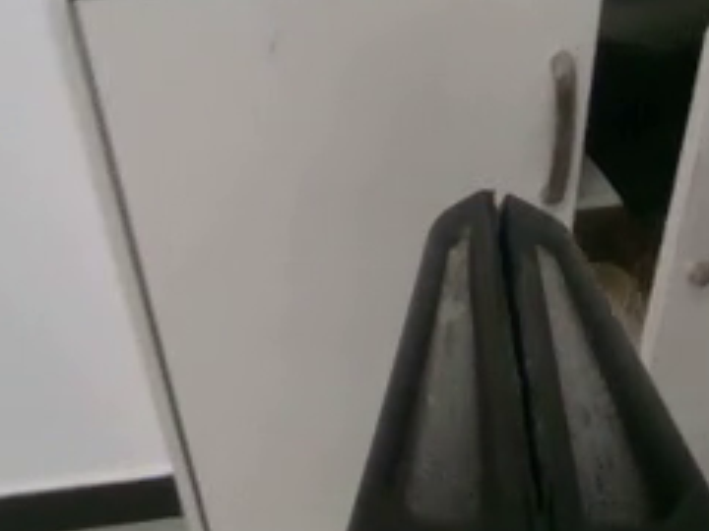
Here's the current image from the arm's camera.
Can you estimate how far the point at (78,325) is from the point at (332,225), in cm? Somewhere around 41.0 cm.
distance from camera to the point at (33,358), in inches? About 31.4 in.
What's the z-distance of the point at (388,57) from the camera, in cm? Estimated at 38.2 cm.
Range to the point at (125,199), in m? That's 0.403 m.
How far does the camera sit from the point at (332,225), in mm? Somewhere near 432 mm.
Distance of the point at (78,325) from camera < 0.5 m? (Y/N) N
